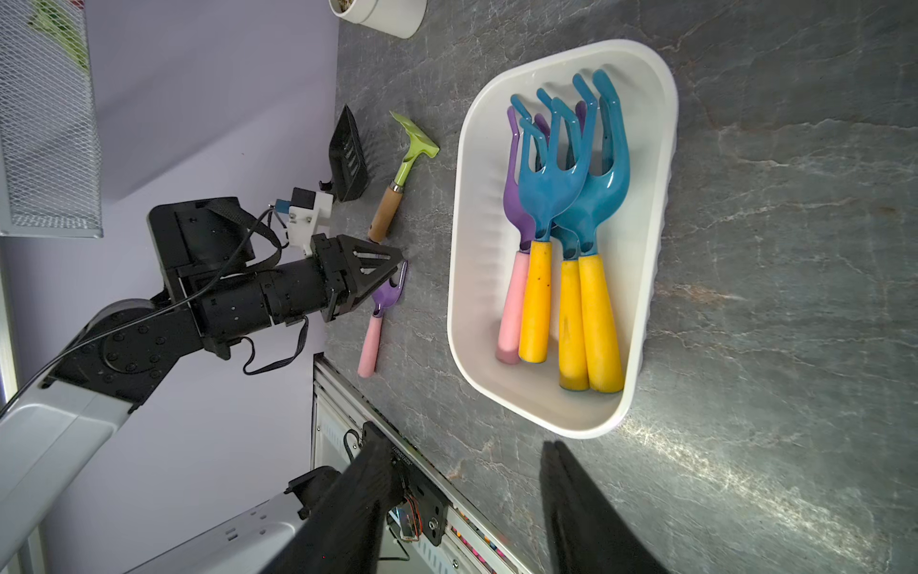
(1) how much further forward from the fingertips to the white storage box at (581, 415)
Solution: Something like 10.9 centimeters.
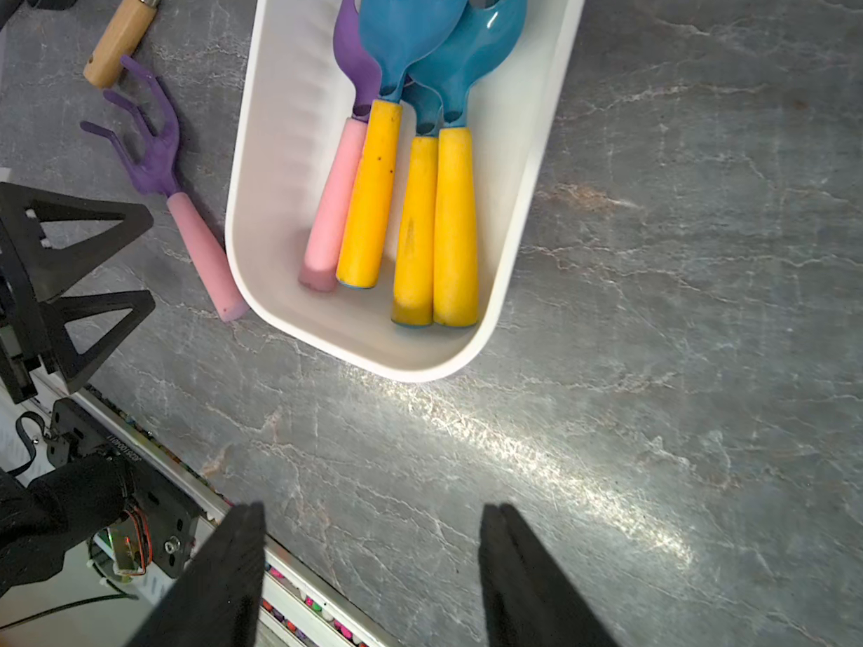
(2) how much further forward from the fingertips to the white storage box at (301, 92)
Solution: Something like 23.8 centimeters.
